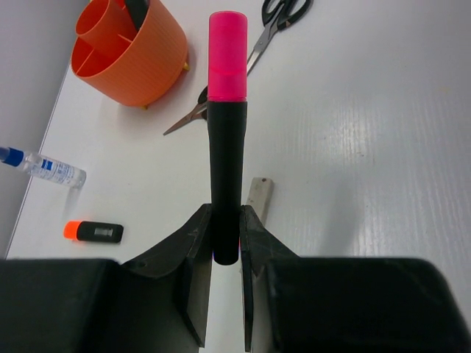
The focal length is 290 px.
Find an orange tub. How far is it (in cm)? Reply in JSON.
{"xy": [133, 66], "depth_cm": 34.2}
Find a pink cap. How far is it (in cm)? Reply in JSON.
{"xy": [228, 25], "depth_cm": 10.2}
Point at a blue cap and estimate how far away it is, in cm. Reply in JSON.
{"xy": [13, 159], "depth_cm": 37.0}
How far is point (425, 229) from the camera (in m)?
0.21
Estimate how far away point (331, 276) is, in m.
0.03
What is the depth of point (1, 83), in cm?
56.1
